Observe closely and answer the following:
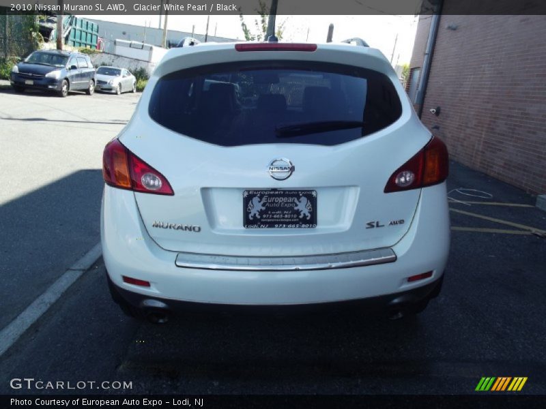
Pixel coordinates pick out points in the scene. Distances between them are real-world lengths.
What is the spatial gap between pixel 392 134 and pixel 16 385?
8.00 ft

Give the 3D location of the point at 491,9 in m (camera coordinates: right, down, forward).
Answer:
(4.78, -4.26, 9.85)

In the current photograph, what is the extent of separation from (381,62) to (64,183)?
5348 millimetres

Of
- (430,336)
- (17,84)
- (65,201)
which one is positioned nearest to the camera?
(430,336)

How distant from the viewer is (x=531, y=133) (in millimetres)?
7730

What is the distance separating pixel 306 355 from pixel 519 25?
27.9ft

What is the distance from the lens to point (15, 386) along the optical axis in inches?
96.0

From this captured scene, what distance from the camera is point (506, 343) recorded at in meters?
2.97

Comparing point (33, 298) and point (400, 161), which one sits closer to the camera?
point (400, 161)

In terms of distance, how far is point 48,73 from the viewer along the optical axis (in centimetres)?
1852

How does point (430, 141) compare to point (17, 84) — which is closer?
point (430, 141)

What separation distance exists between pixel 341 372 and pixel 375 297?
1.89 feet

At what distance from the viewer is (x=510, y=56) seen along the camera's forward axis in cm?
873

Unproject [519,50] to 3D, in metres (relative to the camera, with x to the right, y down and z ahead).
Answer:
(4.62, -2.90, 8.45)

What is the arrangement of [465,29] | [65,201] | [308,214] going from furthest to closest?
[465,29] → [65,201] → [308,214]

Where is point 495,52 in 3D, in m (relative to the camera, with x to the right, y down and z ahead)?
(4.62, -3.17, 9.38)

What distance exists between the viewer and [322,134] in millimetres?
2350

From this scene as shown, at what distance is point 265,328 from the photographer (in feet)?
10.0

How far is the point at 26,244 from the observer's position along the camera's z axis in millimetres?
4270

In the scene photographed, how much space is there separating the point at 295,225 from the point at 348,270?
347 mm

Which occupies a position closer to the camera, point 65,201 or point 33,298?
point 33,298

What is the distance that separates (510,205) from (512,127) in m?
2.25

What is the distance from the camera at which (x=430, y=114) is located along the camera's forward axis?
13.4 m
